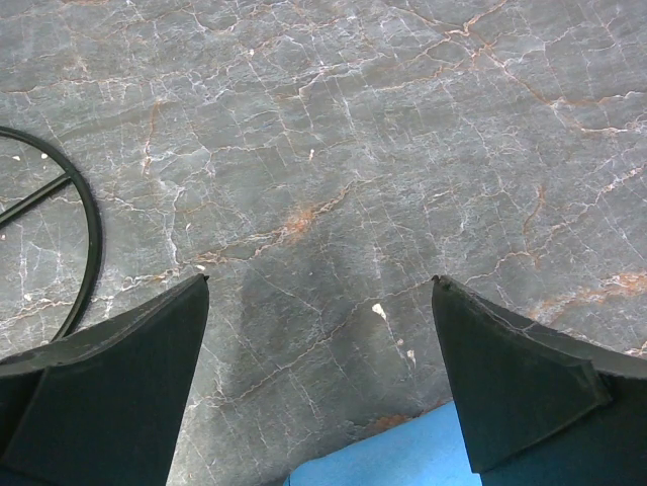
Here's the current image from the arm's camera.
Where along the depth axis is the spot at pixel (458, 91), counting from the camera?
0.218 m

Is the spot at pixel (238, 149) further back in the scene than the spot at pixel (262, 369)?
yes

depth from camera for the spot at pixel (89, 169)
0.199 m

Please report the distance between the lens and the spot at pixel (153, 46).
0.221 m

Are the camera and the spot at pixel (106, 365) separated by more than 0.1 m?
no

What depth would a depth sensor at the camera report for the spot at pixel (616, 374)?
0.061 m

